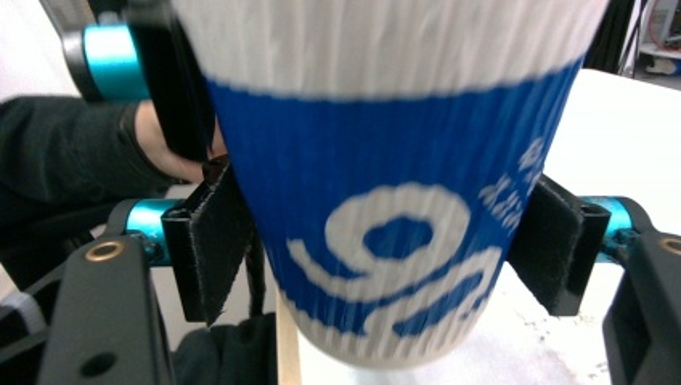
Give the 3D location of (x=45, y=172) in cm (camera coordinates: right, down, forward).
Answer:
(-23.3, -1.5, 27.4)

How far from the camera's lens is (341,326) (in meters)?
0.093

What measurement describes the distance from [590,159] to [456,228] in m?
0.365

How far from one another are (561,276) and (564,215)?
1.5 centimetres

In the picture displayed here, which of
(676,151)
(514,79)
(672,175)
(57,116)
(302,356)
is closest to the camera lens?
(514,79)

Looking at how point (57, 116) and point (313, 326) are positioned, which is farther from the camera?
point (57, 116)

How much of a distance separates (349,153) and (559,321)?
0.707ft

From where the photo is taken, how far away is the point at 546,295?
0.285 feet

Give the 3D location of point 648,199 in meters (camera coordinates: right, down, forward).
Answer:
(0.259, 0.007, 0.291)

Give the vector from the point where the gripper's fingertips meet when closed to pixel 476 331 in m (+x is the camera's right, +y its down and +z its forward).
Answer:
(0.075, 0.080, 0.102)

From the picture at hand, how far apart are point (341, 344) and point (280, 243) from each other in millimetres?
36

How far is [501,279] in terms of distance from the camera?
9.60 inches

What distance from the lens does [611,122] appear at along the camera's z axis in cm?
41.7

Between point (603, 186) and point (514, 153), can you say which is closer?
point (514, 153)

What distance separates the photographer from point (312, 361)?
21.5 centimetres

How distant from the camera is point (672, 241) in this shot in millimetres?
71

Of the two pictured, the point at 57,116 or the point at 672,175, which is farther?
the point at 672,175

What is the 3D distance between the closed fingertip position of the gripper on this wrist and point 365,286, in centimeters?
3.4

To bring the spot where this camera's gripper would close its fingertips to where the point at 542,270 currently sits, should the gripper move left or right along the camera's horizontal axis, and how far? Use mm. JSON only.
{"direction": "right", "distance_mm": 43}

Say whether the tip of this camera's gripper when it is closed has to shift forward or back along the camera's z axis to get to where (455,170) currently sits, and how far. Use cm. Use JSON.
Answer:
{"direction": "back", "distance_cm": 4.6}

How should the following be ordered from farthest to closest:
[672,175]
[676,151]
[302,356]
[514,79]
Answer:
[676,151] → [672,175] → [302,356] → [514,79]

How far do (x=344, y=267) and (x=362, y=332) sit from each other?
24 millimetres

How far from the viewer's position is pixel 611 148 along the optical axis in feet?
1.203

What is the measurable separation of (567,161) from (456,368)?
0.270 metres

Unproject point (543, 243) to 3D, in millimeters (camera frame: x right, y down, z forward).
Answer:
(51, 13, 87)

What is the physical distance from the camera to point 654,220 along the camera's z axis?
27.0 centimetres

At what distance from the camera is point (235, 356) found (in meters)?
0.299
